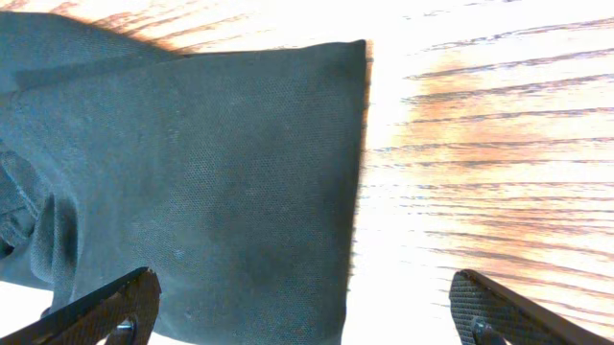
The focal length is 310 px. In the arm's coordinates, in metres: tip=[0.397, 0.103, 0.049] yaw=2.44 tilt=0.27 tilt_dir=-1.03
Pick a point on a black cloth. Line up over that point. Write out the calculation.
Black cloth: at (179, 156)
Where the gripper would land: (335, 207)
Offset right in the image ≈ -0.080 m
Offset up in the image ≈ 0.019 m
Image right, in the arm's axes = (cos(yaw), sin(yaw)) = (cos(2.44), sin(2.44)) = (-0.764, 0.645)
Image up, in the arm's axes = (-sin(yaw), cos(yaw)) = (-0.645, -0.764)
Move = offset right × image right + offset up × image up = -0.080 × (-0.764, 0.645) + 0.019 × (-0.645, -0.764) = (0.049, -0.066) m
Target = tip + move = (0.397, 0.103) + (0.049, -0.066) = (0.446, 0.037) m
Distance to move = √(0.049² + (-0.066)²) = 0.082 m
Lined up before the move (within 0.02 m)? 0.082 ≥ 0.02, so no
